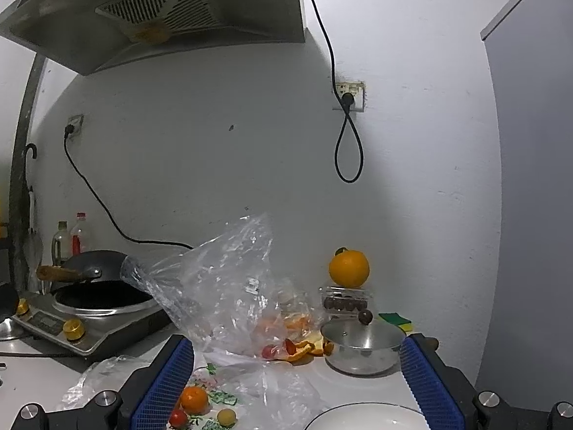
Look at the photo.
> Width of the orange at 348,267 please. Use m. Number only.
0.096
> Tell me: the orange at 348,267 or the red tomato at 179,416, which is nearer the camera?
red tomato
